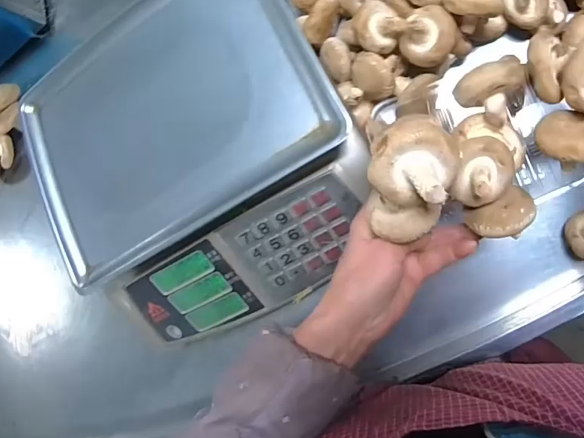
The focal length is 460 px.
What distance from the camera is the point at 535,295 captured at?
0.439 meters

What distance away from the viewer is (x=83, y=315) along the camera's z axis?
0.613 m

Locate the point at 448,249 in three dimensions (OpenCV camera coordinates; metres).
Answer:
(0.116, 0.024, 0.330)

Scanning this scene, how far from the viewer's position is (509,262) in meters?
0.446

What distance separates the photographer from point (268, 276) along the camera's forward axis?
1.539 ft

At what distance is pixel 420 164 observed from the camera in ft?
0.872

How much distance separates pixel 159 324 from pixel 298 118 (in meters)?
0.289

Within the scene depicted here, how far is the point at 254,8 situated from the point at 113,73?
174 millimetres

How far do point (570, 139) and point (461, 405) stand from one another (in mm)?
199

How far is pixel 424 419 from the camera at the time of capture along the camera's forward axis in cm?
25.7

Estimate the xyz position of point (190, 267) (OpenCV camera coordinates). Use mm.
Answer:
(-107, 52, 473)

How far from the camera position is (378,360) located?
482 millimetres

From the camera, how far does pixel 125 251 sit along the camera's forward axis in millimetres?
453

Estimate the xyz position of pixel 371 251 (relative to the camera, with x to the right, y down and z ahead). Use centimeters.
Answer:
(5.4, 2.2, 31.4)

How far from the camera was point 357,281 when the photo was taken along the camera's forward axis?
30.6 cm

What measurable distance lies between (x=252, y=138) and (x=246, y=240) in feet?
0.333
